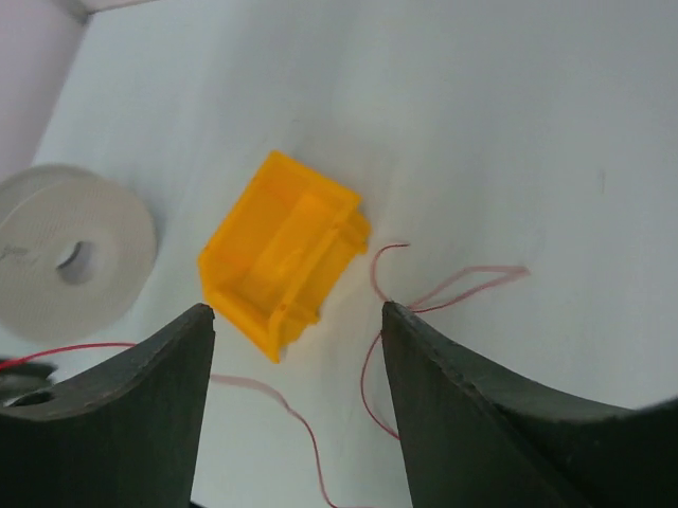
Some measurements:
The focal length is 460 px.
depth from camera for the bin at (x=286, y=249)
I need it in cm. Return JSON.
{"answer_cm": 51.6}
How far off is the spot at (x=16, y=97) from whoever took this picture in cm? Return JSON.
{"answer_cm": 77.4}
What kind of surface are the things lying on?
A plain, pale, smooth surface
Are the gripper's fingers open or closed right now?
The gripper is open, with a gap between its two dark fingers.
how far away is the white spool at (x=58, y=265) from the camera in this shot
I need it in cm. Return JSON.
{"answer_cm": 48.5}
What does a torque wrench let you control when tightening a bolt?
How much turning force is applied
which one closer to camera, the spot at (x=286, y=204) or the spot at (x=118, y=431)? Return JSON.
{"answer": "spot at (x=118, y=431)"}
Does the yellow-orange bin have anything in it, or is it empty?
It's empty
